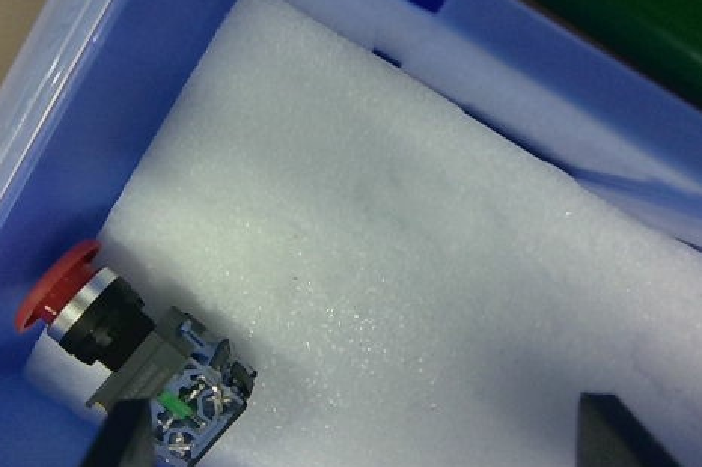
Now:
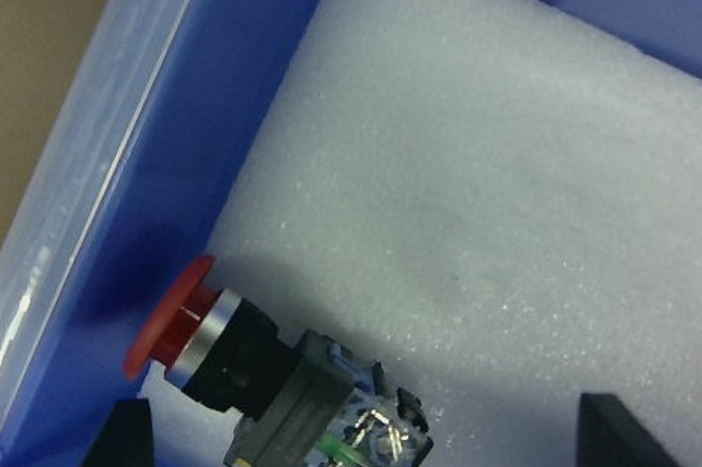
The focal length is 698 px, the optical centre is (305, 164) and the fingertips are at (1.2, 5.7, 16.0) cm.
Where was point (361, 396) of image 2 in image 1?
[195, 364]
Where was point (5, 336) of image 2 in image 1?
out of view
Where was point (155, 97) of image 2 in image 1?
[57, 111]
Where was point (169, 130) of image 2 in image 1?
[68, 137]
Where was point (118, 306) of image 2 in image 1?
[19, 272]
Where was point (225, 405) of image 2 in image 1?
[90, 360]
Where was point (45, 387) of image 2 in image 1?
out of view
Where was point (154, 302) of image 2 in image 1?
[43, 272]
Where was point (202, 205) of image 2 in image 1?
[100, 197]
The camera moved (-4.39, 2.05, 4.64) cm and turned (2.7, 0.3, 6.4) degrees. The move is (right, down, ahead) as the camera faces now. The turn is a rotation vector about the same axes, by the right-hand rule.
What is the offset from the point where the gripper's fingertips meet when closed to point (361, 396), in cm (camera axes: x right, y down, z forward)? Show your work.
Same point in image 1: (195, 364)
Lens distortion: small
Corrected for the turn = (195, 364) rotated by (-2.7, -0.3, -6.4) degrees = (215, 412)
Parallax in x = 215 - 361 = -146 px
Pixels from centre = 215 - 305 = -90 px
Depth = (focal length × move right - pixels from centre × move ahead) / parallax = (698 × (-4.39) - (-90) × 4.64) / (-146) = (-3064.22 - (-417.6)) / (-146) = -2646.62 / (-146) = 18.1 cm
Right of the camera = (x - centre x) × depth / focal length = (361 - 305) × 18.1 / 698 = 1.5 cm
Down from the camera = (y - centre y) × depth / focal length = (396 - 164) × 18.1 / 698 = 6.0 cm
Offset = (right, down, depth) - fingertips = (1.5, 6.0, 18.1) - (1.2, 5.7, 16.0) = (0.3, 0.3, 2.1) cm
If I closed now, would that point be between the fingertips? no
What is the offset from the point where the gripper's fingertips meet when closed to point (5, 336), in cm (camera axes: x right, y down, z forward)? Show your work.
Same point in image 1: out of view, so can't triangulate
Depth ≈ 18.0 cm
Right of the camera = (x - centre x) × depth / focal length = (5 - 305) × 18.0 / 698 = -7.7 cm
Down from the camera = (y - centre y) × depth / focal length = (336 - 164) × 18.0 / 698 = 4.4 cm
Offset = (right, down, depth) - fingertips = (-7.7, 4.4, 18.0) - (1.2, 5.7, 16.0) = (-8.9, -1.3, 2.0) cm
If I closed now, would that point be between the fingertips? no
